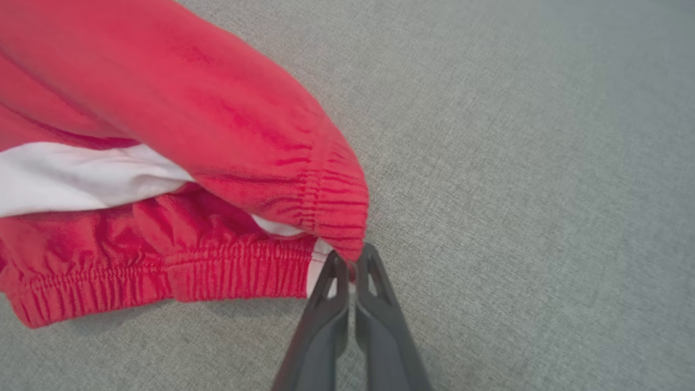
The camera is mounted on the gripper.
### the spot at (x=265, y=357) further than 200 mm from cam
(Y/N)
N.

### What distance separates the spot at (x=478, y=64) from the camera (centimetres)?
20.4

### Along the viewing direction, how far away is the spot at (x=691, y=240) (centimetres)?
16.4

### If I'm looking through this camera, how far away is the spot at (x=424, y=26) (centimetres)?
21.5

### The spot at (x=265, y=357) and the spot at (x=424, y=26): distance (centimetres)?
21.1

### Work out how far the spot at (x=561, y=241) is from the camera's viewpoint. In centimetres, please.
16.0

